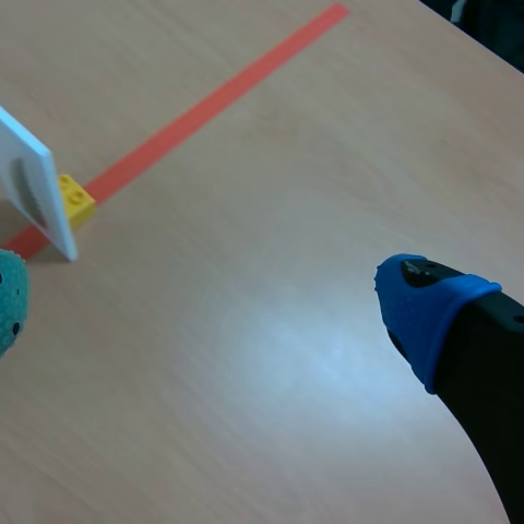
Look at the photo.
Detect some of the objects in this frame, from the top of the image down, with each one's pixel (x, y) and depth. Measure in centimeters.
- yellow toy brick: [79, 206]; 30.3 cm
- red tape strip: [31, 240]; 30.0 cm

